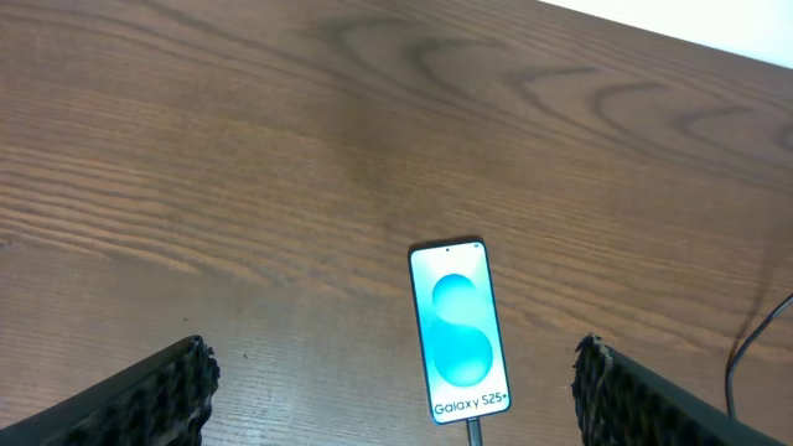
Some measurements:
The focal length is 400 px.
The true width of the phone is 7.5 cm.
